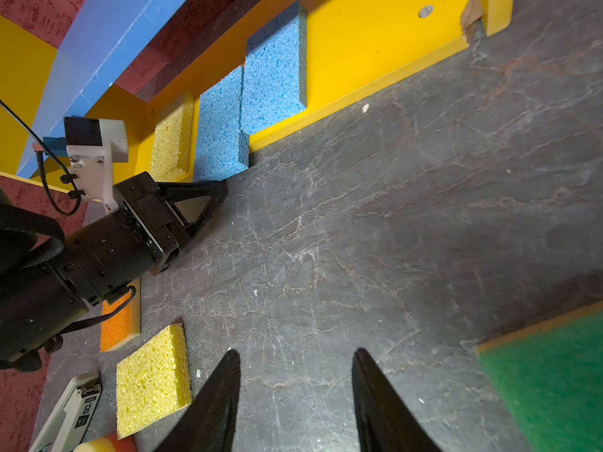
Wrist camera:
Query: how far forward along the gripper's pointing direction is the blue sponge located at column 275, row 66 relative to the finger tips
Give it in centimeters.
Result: Around 23.4 cm forward.
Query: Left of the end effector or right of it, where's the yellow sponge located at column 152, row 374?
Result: It's left for the yellow sponge located at column 152, row 374.
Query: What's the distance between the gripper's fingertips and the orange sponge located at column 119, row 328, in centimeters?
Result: It measures 33.6 cm.
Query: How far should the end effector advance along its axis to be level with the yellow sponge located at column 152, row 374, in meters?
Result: Roughly 0.113 m ahead of the tips.
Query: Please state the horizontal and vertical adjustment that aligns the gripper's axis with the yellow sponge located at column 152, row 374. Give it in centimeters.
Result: The gripper should go 15.2 cm to the left and 17.4 cm down.
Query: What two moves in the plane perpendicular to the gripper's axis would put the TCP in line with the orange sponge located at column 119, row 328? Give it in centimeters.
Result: The sideways and vertical offset from the gripper's axis to the orange sponge located at column 119, row 328 is 22.7 cm to the left and 17.8 cm down.
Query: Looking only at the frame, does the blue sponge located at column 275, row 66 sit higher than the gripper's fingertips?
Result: Yes.
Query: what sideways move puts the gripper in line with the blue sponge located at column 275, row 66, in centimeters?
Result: It comes to 1.8 cm to the left.
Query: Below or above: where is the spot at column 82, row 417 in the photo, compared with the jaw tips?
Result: The spot at column 82, row 417 appears below the jaw tips in the photo.
